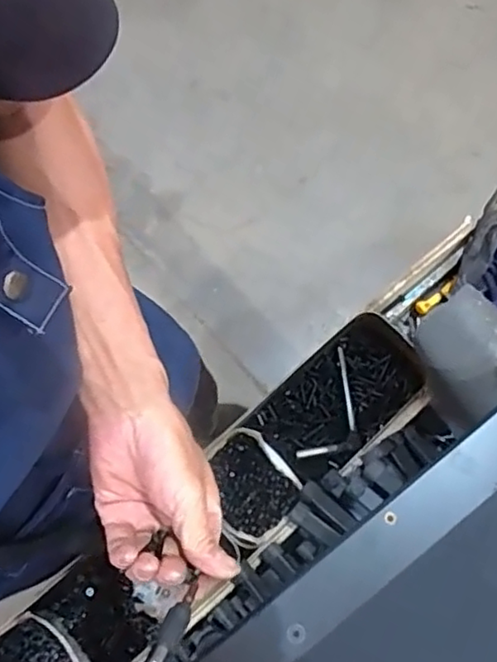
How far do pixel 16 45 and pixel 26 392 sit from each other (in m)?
0.176

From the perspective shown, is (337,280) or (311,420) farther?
(337,280)

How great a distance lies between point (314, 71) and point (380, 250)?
0.520 metres

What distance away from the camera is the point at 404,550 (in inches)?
18.94

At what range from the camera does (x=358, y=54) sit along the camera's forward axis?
168.7 cm

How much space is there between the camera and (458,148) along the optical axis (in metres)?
1.638

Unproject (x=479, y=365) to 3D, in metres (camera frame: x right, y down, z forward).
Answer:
(0.204, 0.031, 0.562)

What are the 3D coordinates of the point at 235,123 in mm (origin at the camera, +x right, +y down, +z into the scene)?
(-34, -534, 1683)

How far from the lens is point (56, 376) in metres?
0.388

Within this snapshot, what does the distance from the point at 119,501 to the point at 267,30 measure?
63.24 inches

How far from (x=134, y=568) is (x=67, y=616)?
1.451ft

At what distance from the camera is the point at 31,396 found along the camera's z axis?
368 mm

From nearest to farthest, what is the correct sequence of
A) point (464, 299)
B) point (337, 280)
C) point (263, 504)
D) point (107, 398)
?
point (107, 398) < point (464, 299) < point (263, 504) < point (337, 280)

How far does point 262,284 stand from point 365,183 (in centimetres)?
38.6

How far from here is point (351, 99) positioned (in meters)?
1.681

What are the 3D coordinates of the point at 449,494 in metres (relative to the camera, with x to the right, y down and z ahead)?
(0.155, 0.126, 0.486)

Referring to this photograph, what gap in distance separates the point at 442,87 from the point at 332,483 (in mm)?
1311

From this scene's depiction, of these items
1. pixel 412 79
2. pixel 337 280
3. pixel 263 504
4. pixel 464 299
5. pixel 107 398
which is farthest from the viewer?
pixel 412 79

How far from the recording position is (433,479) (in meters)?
0.492

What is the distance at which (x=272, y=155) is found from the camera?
163.6cm

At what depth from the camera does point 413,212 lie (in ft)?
5.222

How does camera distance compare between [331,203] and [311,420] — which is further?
[331,203]

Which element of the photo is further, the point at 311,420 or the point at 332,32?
the point at 332,32
